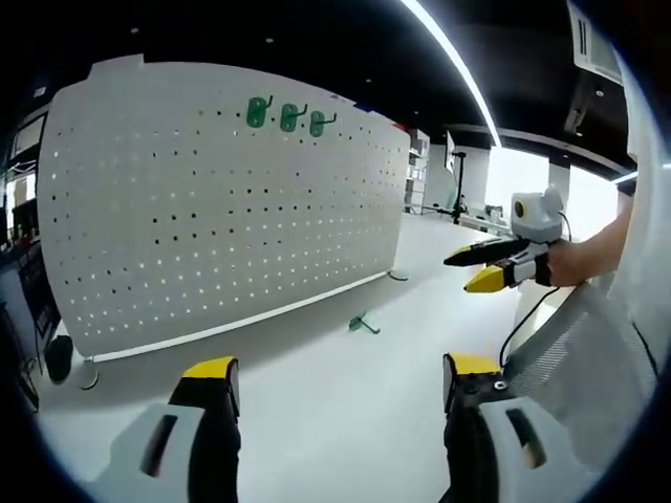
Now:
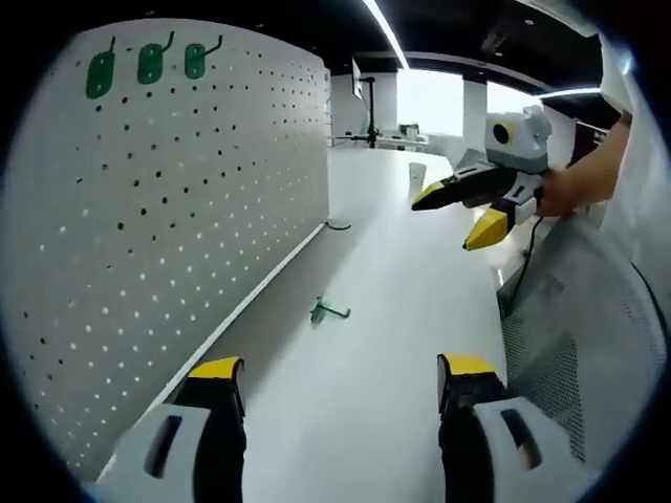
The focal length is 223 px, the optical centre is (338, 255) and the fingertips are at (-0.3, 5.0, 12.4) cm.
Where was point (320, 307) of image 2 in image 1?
[359, 320]
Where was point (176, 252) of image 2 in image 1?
[244, 248]
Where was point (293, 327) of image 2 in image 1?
[331, 327]
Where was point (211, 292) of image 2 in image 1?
[260, 288]
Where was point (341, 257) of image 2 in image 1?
[391, 298]
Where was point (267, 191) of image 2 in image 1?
[338, 231]
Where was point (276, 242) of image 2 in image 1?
[334, 272]
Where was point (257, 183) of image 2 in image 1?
[331, 222]
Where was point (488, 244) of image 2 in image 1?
[486, 291]
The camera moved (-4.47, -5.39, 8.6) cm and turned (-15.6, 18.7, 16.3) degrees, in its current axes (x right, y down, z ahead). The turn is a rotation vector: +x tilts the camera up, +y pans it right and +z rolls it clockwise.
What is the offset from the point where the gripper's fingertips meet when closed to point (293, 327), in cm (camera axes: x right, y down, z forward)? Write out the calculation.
In image 1: (331, 327)
Lens distortion: small
Without the rotation = (331, 327) rotated by (15.6, -18.7, -16.3) degrees = (270, 276)
Parallax in y = 276 - 327 = -51 px
Pixels from centre = 276 - 255 = 21 px
Depth = (focal length · move down - pixels from centre · move ahead) / parallax = (223 · (-5.39) - 21 · 8.6) / (-51) = (-1201.97 - 180.6) / (-51) = -1382.57 / (-51) = 27.1 cm
Right of the camera ≈ -5.9 cm
Down from the camera ≈ 9.2 cm
Offset = (right, down, depth) - fingertips = (-5.9, 9.2, 27.1) - (-0.3, 5.0, 12.4) = (-5.6, 4.2, 14.7) cm
If I closed now, would that point be between the fingertips? no
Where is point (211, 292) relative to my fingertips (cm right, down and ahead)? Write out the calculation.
In image 1: (260, 288)
Lens distortion: too large to triangulate
Depth by eye ≈ 22.9 cm
Right of the camera ≈ -15.1 cm
Down from the camera ≈ 4.4 cm
Offset = (right, down, depth) - fingertips = (-15.1, 4.4, 22.9) - (-0.3, 5.0, 12.4) = (-14.8, -0.6, 10.5) cm
If I closed now, would that point be between the fingertips? no
